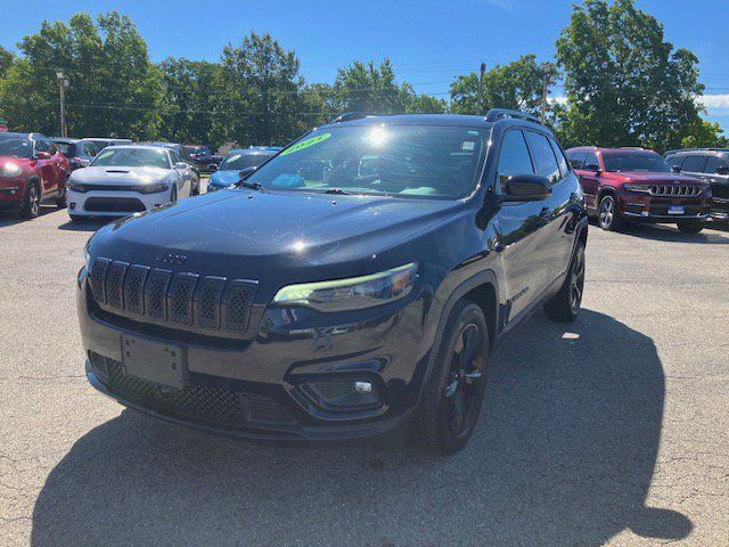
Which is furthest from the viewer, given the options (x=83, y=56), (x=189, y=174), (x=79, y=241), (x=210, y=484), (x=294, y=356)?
(x=83, y=56)

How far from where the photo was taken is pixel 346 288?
231 centimetres

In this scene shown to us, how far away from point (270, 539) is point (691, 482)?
1.97 meters

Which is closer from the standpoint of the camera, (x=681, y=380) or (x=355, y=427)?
(x=355, y=427)

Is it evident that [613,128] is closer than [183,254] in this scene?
No

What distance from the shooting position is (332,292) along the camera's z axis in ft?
7.54

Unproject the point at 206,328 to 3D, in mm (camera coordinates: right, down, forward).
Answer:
(-614, 215, 2334)

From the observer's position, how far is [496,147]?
3.59m

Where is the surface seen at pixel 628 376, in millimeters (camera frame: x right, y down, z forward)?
(1838, 718, 4180)

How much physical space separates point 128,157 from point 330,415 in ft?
35.9

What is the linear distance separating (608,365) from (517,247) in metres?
1.46

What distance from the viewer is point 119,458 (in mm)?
2875

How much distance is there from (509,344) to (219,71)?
63239 mm

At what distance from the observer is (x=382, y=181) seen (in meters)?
3.50

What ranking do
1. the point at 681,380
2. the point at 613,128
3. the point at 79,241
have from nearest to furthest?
the point at 681,380 → the point at 79,241 → the point at 613,128

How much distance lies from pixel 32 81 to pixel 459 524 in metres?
57.4

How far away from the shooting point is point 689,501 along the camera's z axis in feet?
8.70

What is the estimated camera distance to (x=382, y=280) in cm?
235

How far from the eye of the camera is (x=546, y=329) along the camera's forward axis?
5.24 meters

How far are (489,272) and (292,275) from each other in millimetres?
1203

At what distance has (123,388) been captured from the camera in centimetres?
268

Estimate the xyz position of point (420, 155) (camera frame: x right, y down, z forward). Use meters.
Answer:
(0.34, -0.71, 3.63)

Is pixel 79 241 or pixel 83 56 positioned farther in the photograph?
pixel 83 56
